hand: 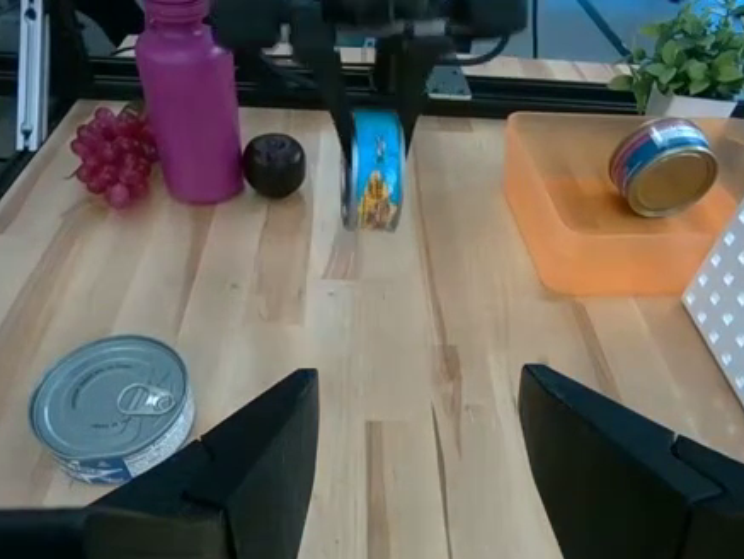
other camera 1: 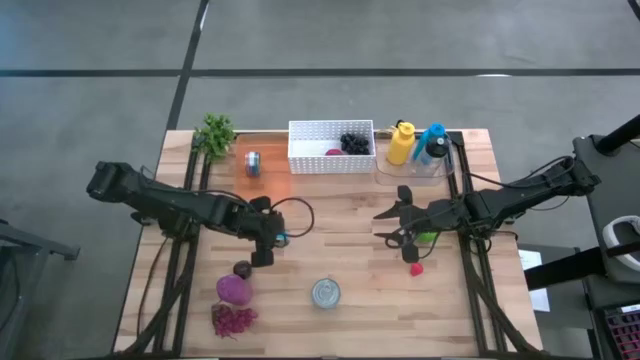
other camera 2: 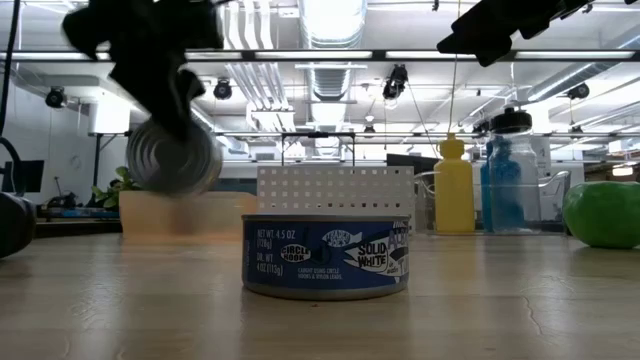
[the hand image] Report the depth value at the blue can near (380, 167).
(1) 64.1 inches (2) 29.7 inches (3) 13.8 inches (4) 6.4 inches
3
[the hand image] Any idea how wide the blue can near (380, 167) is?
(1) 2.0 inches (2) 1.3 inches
2
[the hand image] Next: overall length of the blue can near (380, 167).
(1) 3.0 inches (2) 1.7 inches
1
